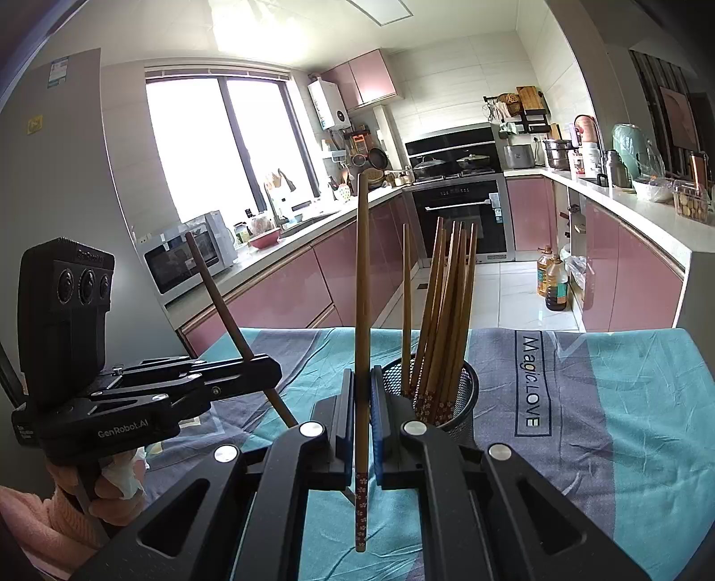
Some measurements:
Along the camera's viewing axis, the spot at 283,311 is 107 cm out.
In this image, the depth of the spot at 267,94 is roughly 172 cm.
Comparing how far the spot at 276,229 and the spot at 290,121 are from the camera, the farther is the spot at 290,121.
